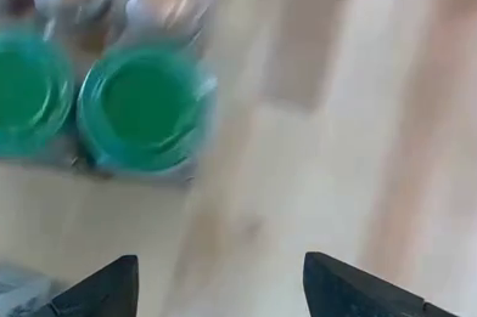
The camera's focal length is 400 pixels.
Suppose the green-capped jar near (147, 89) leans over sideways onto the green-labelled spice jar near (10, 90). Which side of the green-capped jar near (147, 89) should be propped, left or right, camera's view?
Left
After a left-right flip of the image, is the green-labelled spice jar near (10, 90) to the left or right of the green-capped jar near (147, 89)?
Right
